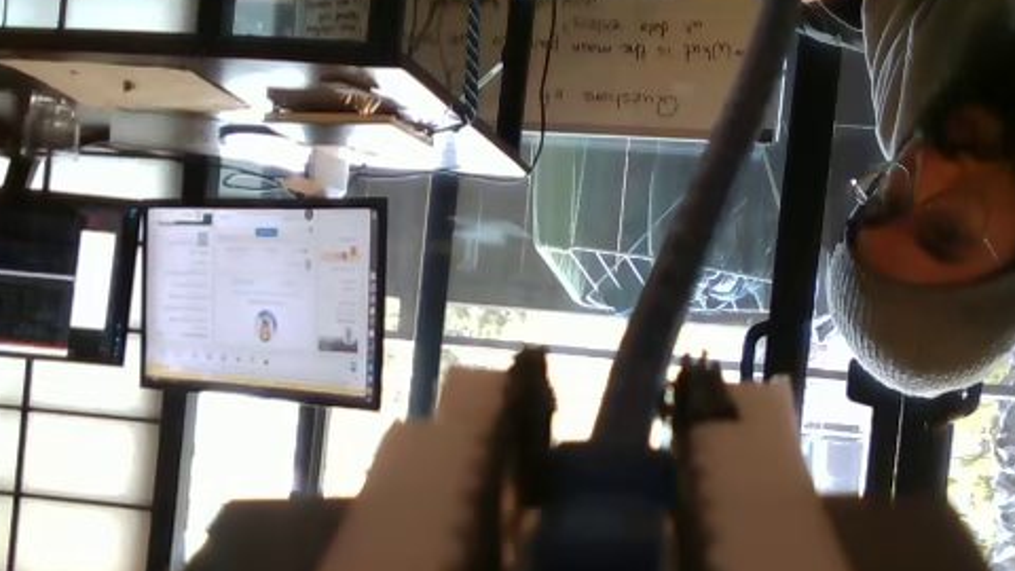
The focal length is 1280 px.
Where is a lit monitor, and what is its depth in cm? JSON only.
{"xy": [261, 301], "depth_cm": 210.2}
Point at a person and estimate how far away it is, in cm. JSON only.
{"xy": [990, 170], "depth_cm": 113.1}
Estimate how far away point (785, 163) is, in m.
2.380
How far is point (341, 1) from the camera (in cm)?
235.0
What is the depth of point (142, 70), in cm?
174.7
